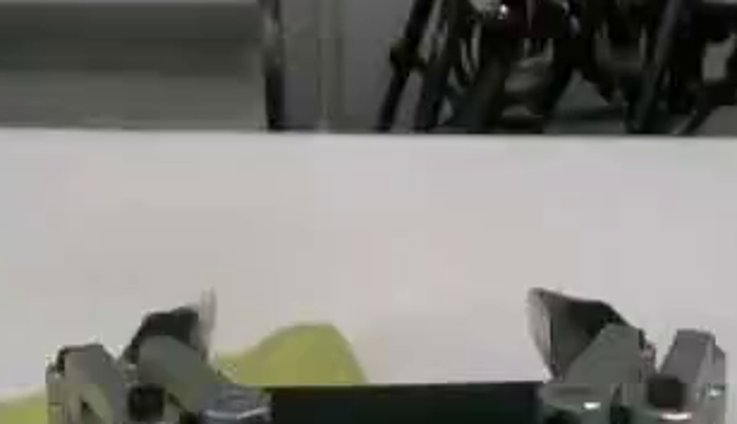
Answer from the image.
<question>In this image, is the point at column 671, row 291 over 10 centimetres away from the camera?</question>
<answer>yes</answer>
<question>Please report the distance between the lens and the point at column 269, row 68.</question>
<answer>~72.1 centimetres</answer>
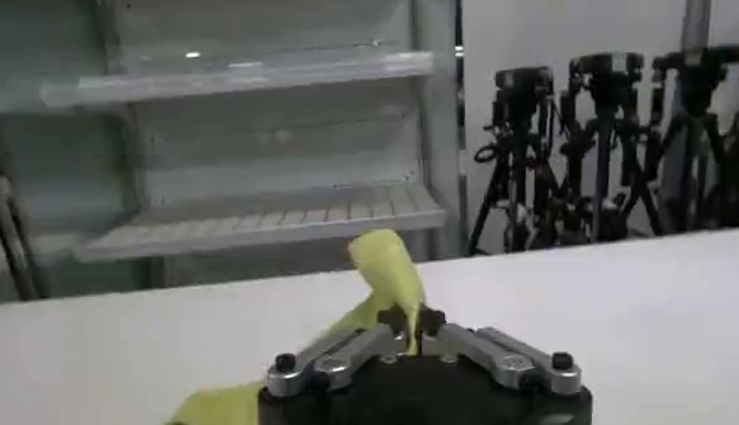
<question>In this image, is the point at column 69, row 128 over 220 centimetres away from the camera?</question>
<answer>no</answer>
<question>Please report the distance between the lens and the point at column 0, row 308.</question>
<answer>~57.6 centimetres</answer>
